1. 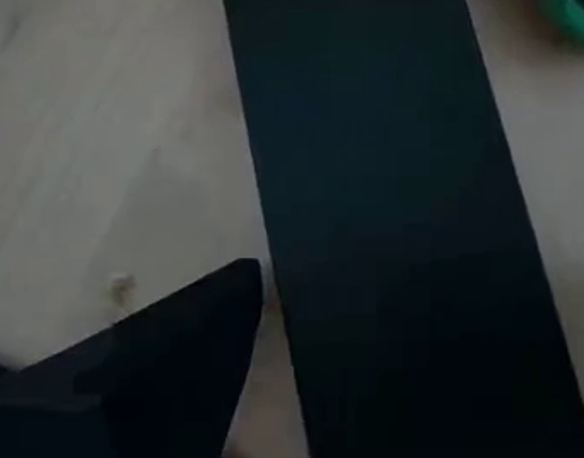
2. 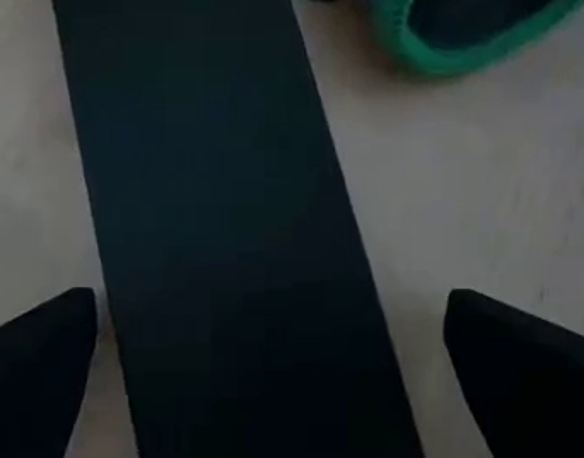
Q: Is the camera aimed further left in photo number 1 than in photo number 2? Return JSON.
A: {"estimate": "yes"}
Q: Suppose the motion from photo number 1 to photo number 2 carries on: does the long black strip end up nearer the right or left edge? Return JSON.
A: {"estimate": "left"}
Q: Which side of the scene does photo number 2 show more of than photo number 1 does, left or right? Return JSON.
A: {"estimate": "right"}
